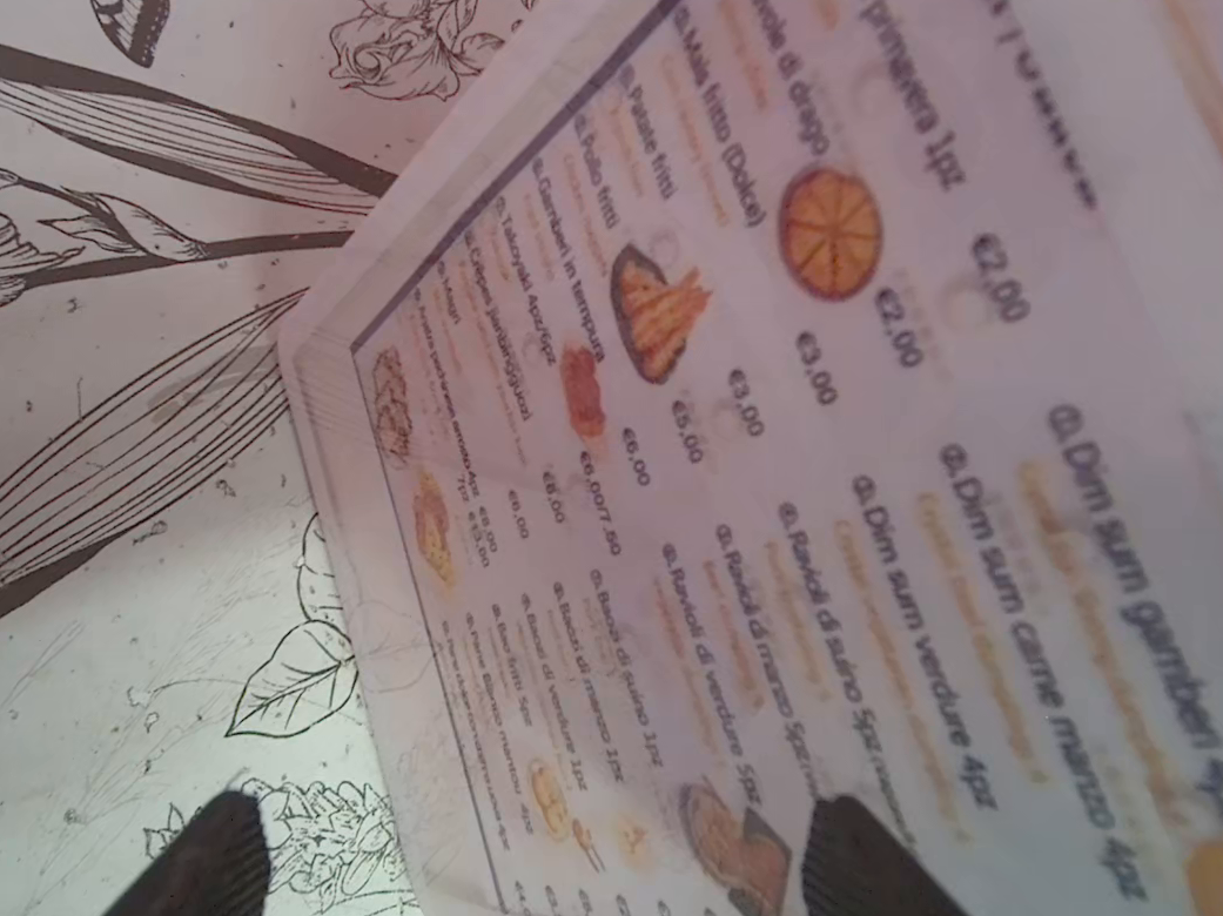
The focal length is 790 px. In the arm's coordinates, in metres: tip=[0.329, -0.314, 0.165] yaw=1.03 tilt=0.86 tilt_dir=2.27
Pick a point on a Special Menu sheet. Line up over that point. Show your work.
Special Menu sheet: at (819, 531)
Where the gripper would land: (364, 748)
Gap right in the image ≈ 0.035 m
Gap up in the image ≈ 0.035 m
Image right, in the arm's axes = (cos(yaw), sin(yaw)) = (cos(1.03), sin(1.03)) = (0.515, 0.857)
Image up, in the arm's axes = (-sin(yaw), cos(yaw)) = (-0.857, 0.515)
Move = gap right * image right + gap up * image up = 0.035 * (0.515, 0.857) + 0.035 * (-0.857, 0.515) = (-0.012, 0.048) m
New position = tip + move = (0.329, -0.314) + (-0.012, 0.048) = (0.317, -0.266) m
Length of the move = sqrt((-0.012)^2 + 0.048^2) = 0.049 m
Lined up before the move (within 0.02 m)? 0.049 >= 0.02, so no
